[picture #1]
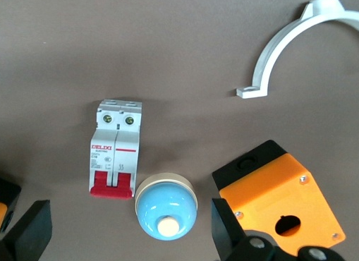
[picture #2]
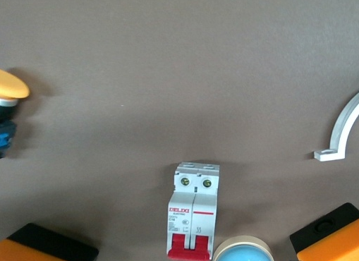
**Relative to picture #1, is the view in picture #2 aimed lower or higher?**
Higher

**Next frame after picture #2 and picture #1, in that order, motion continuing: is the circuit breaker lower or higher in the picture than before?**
Higher

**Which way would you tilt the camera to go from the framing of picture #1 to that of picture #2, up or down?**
Up

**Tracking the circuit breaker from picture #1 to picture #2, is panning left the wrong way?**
Yes

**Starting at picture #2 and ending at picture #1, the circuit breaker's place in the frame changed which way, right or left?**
Left

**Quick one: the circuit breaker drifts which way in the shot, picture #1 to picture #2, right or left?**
Right

